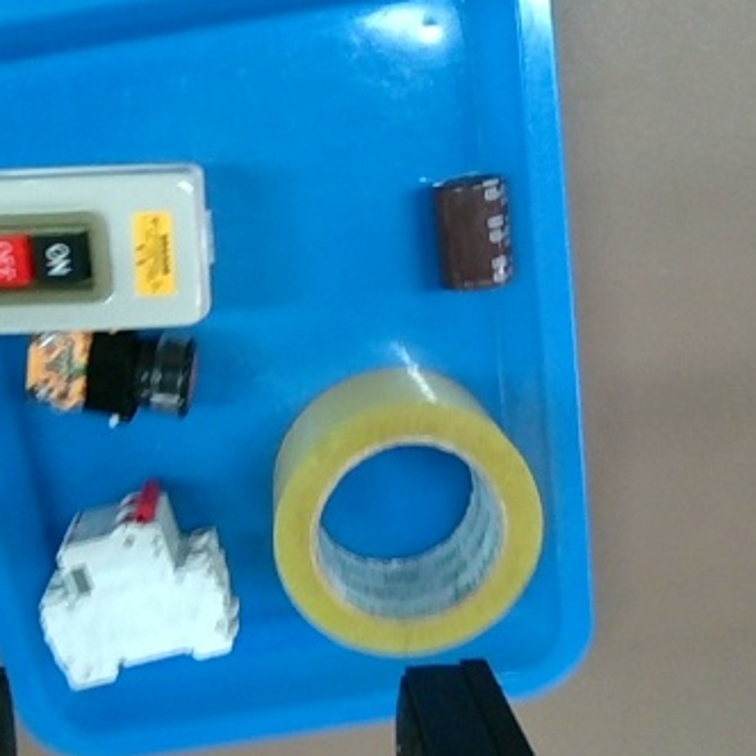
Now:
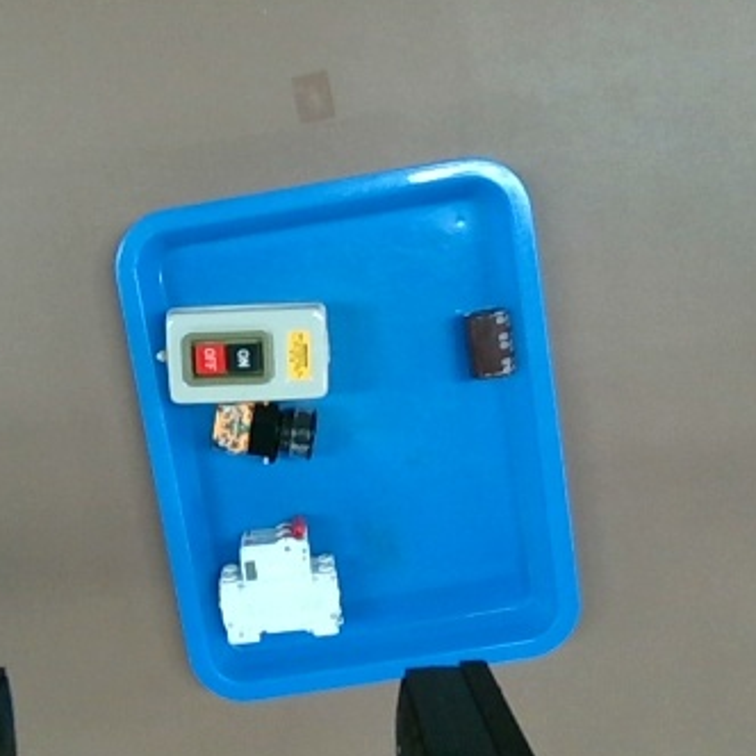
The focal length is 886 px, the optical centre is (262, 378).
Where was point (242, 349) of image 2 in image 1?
[57, 244]
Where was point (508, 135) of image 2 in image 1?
out of view
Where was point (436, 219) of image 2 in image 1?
[390, 23]
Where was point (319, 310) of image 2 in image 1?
[191, 177]
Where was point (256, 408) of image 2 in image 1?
[95, 338]
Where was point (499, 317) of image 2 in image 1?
[490, 190]
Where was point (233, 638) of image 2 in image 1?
[75, 679]
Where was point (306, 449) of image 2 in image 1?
[177, 402]
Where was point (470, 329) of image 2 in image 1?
[442, 208]
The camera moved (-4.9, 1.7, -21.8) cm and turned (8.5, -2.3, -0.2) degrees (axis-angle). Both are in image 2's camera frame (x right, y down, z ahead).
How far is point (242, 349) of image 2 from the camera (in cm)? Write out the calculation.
In image 1: (57, 244)
Lens distortion: small
Without the rotation = (57, 244) rotated by (-8.5, 2.3, 0.2) degrees = (97, 376)
Shift in x = 97 - 242 = -145 px
Pixels from centre = 97 - 262 = -165 px
Depth = (focal length * move right - pixels from centre * move ahead) / shift = (886 * (-4.9) - (-165) * (-21.8)) / (-145) = (-4341.4 - 3597) / (-145) = -7938.4 / (-145) = 54.7 cm
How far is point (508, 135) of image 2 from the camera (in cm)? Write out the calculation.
In image 1: out of view, so can't triangulate
Estimated depth: about 56.8 cm
